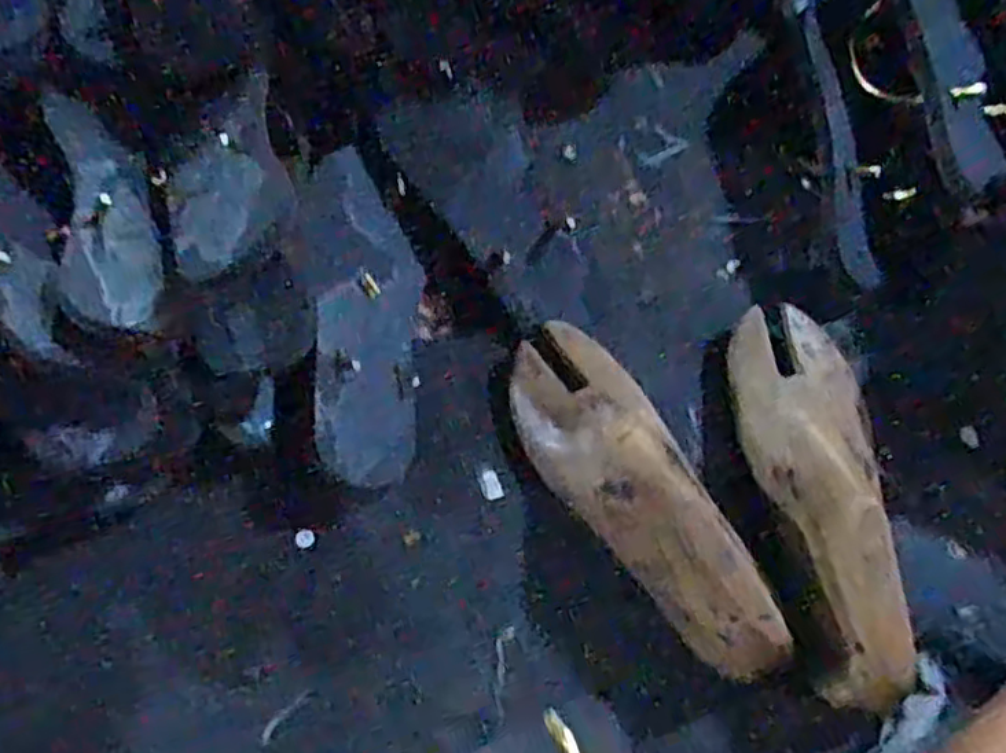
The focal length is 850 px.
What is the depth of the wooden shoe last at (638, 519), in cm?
49.2
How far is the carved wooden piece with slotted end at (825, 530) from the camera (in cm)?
48.5
